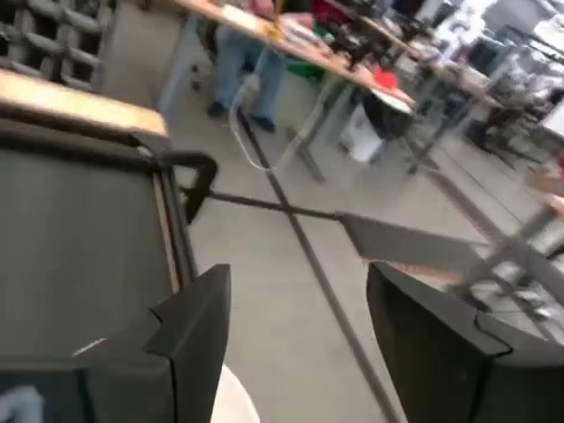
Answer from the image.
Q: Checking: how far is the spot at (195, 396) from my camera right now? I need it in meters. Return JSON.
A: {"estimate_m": 0.07}
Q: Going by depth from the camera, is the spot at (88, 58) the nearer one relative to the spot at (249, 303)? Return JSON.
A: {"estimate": false}
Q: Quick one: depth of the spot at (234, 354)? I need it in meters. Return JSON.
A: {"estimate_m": 1.32}
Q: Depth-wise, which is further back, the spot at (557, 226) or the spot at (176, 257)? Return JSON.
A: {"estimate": "spot at (557, 226)"}
